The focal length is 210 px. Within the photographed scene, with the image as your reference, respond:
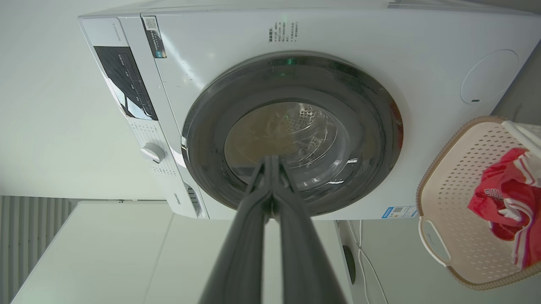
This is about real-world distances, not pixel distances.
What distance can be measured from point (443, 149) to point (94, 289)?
165.2 cm

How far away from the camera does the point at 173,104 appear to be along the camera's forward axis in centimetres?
42.4

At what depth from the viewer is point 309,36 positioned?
34.1 centimetres

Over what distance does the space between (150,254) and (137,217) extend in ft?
1.059

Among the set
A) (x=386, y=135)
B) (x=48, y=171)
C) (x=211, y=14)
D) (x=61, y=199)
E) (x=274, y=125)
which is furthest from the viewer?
(x=61, y=199)

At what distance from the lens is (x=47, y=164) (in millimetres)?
1333

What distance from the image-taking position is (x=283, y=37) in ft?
1.123

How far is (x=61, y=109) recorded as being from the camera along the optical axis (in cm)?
107.3

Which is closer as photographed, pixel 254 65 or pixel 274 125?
pixel 254 65

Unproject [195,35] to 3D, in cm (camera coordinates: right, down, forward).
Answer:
(-11.7, -18.6, 33.9)

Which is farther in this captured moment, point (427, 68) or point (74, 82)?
point (74, 82)

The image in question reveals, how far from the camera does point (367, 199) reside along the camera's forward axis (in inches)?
25.04

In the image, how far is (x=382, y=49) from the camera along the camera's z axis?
35.4 cm

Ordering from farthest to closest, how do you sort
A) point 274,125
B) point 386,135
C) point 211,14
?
1. point 274,125
2. point 386,135
3. point 211,14

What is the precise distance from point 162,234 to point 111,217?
445 mm

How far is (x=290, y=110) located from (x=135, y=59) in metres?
0.314

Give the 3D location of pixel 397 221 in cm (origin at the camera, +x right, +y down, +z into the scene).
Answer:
(53.4, 29.1, 85.8)

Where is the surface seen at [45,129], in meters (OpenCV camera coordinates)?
(-1.272, -0.118, 1.158)

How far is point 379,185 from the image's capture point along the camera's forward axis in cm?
58.9

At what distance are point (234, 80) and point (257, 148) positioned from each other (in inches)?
8.95

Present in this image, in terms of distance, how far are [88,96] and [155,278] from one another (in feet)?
3.331

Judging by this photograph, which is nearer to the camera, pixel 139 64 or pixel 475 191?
pixel 139 64

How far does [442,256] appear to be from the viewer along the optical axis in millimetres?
440
